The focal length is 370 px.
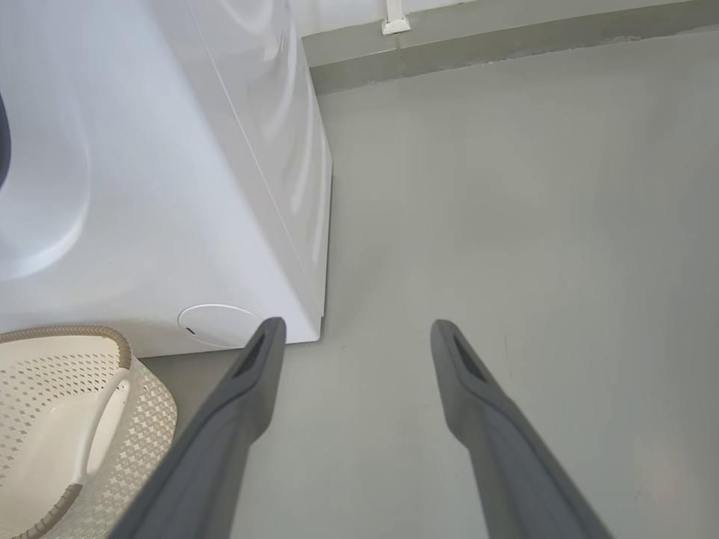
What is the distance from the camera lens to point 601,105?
0.72 meters

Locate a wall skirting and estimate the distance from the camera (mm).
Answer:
[541, 46], 902 mm

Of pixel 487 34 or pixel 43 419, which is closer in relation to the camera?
pixel 43 419

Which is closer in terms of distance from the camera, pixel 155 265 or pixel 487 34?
pixel 155 265

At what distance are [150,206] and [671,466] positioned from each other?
1.677ft

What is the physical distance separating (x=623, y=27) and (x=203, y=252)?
111.3 cm

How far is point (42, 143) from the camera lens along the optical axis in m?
0.26

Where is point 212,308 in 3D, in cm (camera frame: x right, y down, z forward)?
(-16.3, 4.3, 39.9)

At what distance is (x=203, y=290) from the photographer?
0.38 m

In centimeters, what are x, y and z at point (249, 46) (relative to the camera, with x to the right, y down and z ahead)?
(-10.0, -20.4, 32.5)

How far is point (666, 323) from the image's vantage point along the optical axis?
0.42 meters

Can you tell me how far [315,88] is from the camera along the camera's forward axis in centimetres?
94.0

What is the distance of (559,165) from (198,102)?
0.60m

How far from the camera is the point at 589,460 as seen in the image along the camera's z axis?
0.35 meters

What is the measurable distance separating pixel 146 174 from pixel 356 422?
32.3cm

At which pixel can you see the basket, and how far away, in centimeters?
[17, 419], 46.1 centimeters

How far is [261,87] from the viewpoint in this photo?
352mm

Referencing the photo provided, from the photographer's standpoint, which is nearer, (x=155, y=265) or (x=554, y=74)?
(x=155, y=265)

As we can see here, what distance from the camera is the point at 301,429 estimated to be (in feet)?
1.36
